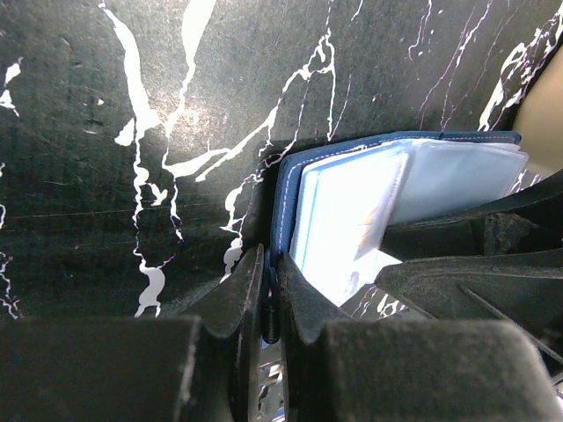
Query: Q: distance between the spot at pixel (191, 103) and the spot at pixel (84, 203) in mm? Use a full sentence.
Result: Measured in 3D, the distance from the spot at pixel (191, 103) to the spot at pixel (84, 203) is 41mm.
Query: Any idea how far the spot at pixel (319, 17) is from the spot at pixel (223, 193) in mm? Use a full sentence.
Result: Measured in 3D, the distance from the spot at pixel (319, 17) to the spot at pixel (223, 193) is 66mm.
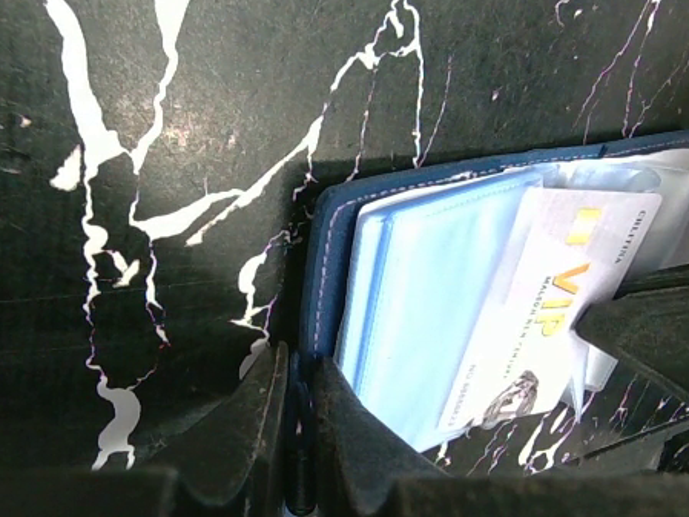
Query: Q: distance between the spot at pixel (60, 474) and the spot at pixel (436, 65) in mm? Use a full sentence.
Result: Measured in 3D, the distance from the spot at pixel (60, 474) to the spot at pixel (436, 65) is 120mm.
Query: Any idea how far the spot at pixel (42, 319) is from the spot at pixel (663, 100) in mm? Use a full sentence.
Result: Measured in 3D, the distance from the spot at pixel (42, 319) to the spot at pixel (663, 100) is 188mm.
